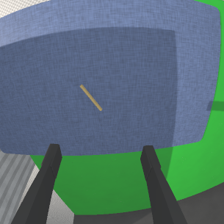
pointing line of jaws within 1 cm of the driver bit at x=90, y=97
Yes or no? no
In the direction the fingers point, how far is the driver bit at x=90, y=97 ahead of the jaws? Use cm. 11.5
